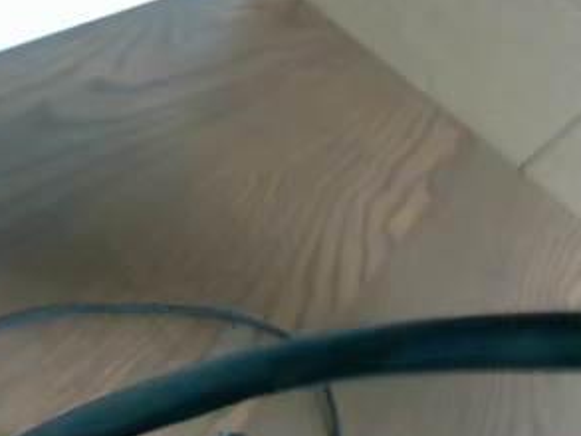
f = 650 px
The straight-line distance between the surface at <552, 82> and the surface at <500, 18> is 3.5 inches.
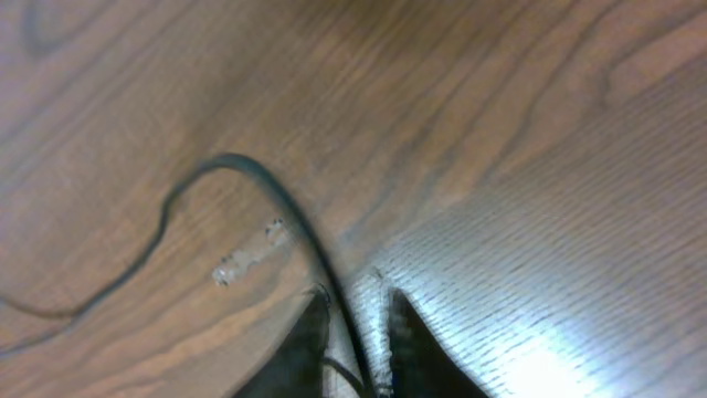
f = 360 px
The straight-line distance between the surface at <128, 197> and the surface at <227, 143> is 3.7 inches.
